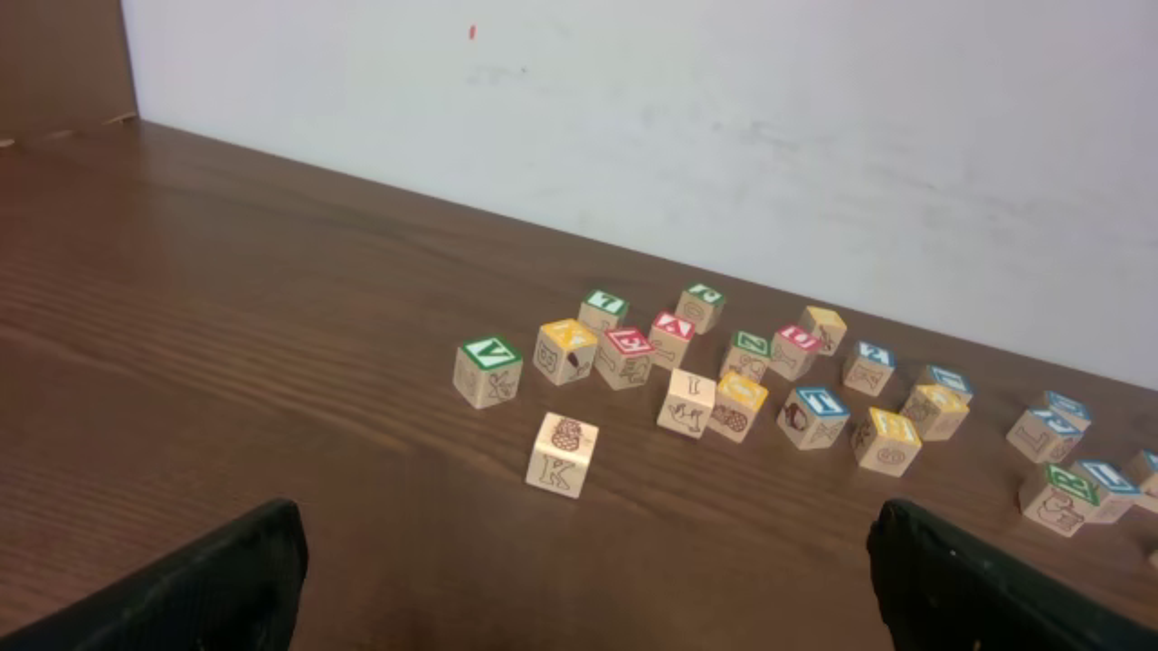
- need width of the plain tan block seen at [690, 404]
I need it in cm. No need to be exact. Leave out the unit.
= 3
